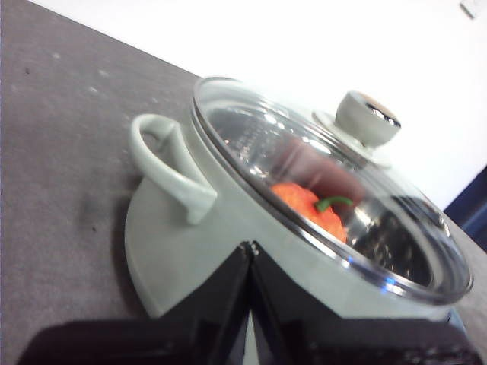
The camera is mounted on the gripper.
After a 7cm push forward along its pointing axis, is the end effector still shy of the pumpkin near (308,207)? Reply YES or NO. YES
Is the pumpkin near (308,207) located at the right of the gripper, in this picture? Reply YES or NO. YES
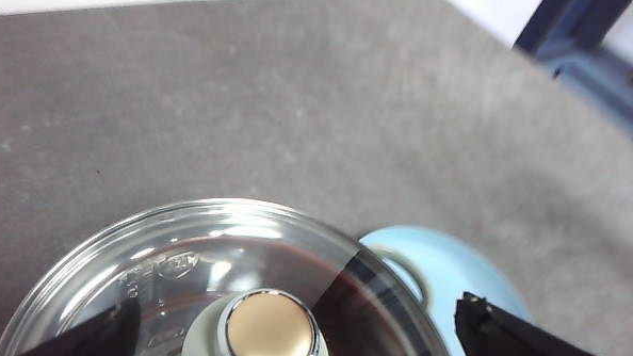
After a 4cm push forward along its pointing axis, is the end effector still shy of the knob near (268,334)? Reply YES or NO. YES
Is the knob near (268,334) located at the right of the gripper, in this picture? Reply YES or NO. NO
